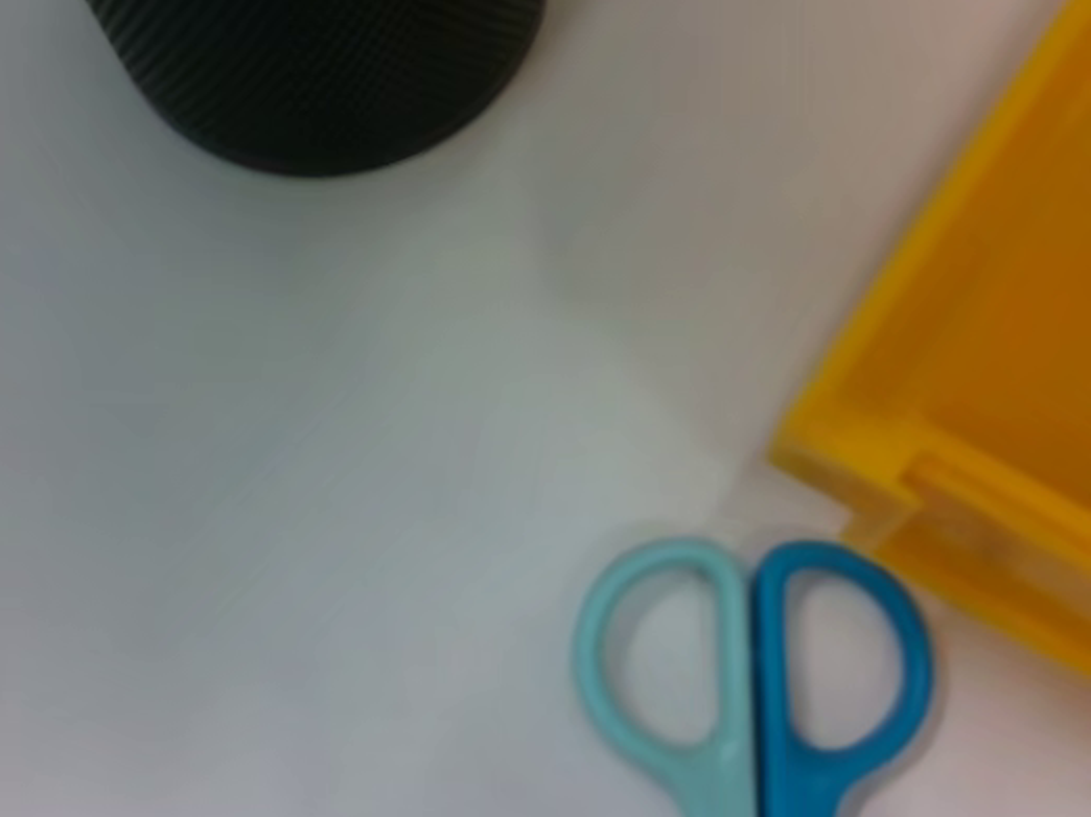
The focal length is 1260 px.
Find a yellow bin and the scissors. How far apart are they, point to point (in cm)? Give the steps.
Yellow bin: pixel (987, 412), depth ~ 19.4 cm
Scissors: pixel (755, 682), depth ~ 18.7 cm
Difference in the image plane ~ 5.4 cm
Depth difference = 19.4 - 18.7 = 0.7 cm
Distance = sqrt(difference in the image plane**2 + depth difference**2) = sqrt(5.4**2 + 0.7**2) = 5.4 cm
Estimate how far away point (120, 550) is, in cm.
20.0
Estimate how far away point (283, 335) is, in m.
0.209
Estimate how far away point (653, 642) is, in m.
0.191
